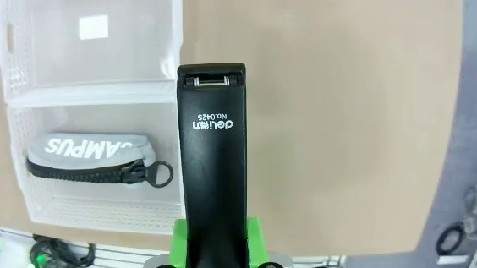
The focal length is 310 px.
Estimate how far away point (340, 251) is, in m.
0.55
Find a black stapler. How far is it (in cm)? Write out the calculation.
Pixel: (213, 174)
Opposite edges: (183, 181), (246, 180)
Size in the image = sqrt((246 - 183)^2 + (181 - 180)^2) = 63 px
Real size: about 2.8 cm
Distance from the camera = focal length * real size / size in the image = 310 * 2.8 / 63 = 13.8 cm
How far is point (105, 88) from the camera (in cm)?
43.6
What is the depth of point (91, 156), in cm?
45.0
